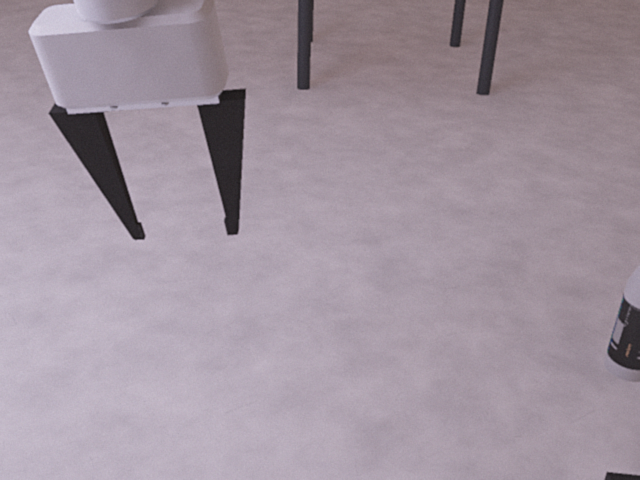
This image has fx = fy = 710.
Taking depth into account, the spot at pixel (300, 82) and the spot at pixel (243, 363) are 882 mm apart.
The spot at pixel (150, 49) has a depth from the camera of 427 mm.
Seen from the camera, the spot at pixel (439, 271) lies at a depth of 888 mm.
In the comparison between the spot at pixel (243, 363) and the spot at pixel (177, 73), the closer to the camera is the spot at pixel (177, 73).
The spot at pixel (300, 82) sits 1480 mm from the camera.
